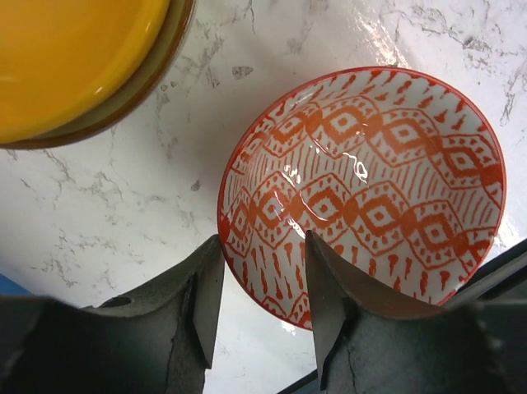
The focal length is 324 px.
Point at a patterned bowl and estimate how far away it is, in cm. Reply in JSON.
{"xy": [370, 189], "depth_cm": 17.2}
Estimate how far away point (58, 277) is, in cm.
22.4
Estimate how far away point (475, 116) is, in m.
0.123
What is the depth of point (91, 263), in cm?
22.1
